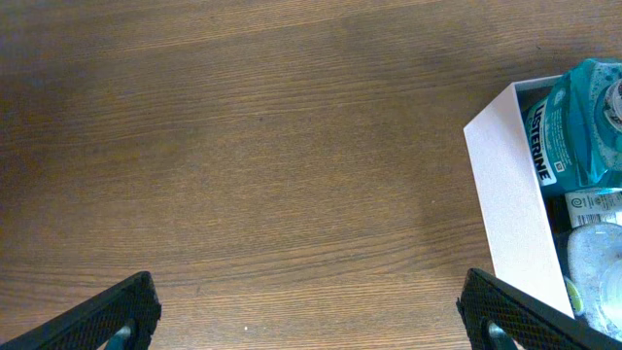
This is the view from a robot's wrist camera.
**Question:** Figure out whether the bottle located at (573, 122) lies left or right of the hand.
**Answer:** right

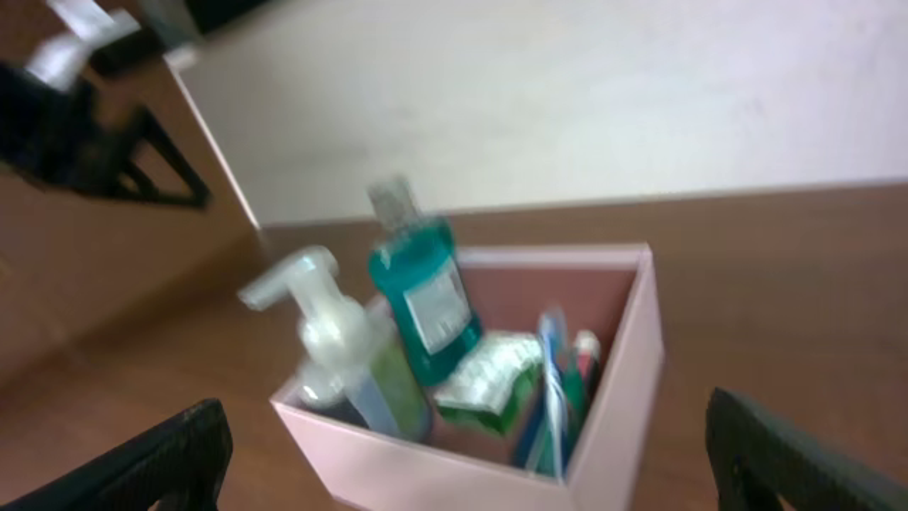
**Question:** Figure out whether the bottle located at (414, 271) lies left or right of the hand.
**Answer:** left

